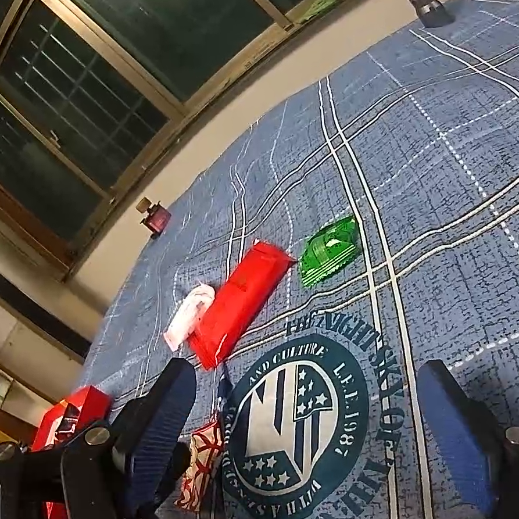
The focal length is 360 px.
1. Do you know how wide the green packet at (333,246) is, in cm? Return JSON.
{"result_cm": 4.9}
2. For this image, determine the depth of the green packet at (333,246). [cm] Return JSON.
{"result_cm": 24.8}
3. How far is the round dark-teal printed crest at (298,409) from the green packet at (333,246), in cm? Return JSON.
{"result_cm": 11.4}
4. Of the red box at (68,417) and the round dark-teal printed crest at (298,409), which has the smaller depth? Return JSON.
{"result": "round dark-teal printed crest"}
